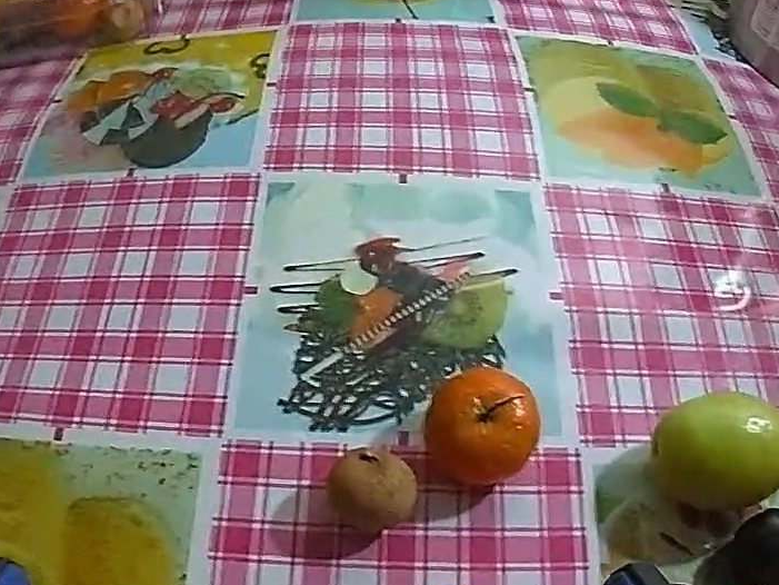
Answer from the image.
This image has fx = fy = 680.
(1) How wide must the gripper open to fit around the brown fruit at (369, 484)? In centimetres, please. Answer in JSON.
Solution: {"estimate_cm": 2.6}
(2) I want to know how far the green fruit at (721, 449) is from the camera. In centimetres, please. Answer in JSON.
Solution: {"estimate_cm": 18.2}
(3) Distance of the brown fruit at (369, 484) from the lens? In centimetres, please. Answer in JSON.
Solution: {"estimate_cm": 19.9}
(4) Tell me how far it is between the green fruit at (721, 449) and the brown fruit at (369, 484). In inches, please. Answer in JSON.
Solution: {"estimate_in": 4.4}
